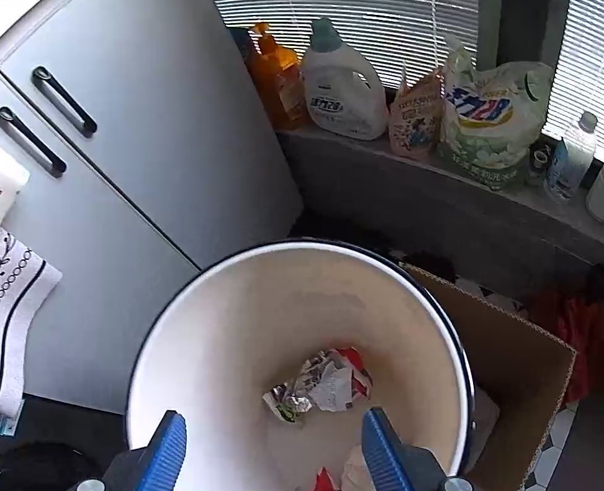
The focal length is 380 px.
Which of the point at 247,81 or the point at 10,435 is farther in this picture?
the point at 247,81

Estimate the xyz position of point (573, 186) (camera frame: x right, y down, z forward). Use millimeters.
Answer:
(474, -128, 543)

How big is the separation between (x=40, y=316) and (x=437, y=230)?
788 millimetres

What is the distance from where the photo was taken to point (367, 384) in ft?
1.295

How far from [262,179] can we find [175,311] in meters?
0.576

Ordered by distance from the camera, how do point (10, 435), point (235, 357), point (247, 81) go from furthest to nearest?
point (247, 81) → point (10, 435) → point (235, 357)

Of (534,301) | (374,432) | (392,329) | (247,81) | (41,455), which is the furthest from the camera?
(534,301)

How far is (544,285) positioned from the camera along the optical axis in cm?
75.3

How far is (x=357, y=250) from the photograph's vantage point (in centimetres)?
25.9

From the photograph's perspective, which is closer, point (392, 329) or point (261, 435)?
point (392, 329)

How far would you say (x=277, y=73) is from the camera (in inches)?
27.12

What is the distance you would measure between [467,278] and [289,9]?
75.4cm

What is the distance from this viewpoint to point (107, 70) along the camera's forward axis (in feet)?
1.349

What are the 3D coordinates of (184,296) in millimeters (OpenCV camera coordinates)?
(-89, 37, 278)

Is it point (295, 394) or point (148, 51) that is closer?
point (295, 394)

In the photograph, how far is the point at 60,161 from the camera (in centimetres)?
38.3

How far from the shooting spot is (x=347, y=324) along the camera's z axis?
1.201 feet

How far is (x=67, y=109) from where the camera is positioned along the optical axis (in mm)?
382

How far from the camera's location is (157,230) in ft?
1.946

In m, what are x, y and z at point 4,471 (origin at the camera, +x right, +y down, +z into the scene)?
(-0.446, 0.314, 0.362)

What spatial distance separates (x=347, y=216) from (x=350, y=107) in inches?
13.94

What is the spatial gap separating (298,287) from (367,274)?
71 millimetres

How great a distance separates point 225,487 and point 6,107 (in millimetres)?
450
